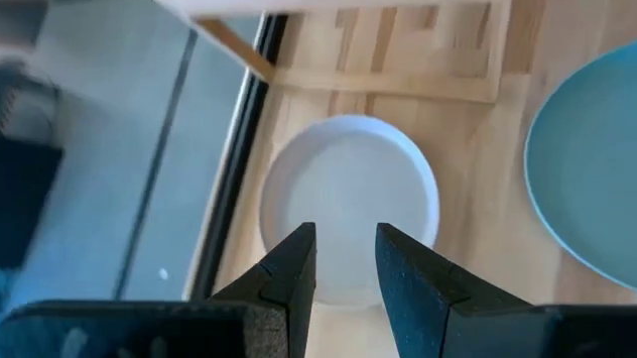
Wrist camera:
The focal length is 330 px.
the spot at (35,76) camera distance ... 259 cm
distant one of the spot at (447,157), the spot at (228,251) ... The spot at (228,251)
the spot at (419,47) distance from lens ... 33 cm
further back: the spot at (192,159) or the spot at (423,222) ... The spot at (192,159)
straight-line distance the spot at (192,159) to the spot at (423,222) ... 155 cm
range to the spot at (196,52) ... 179 cm
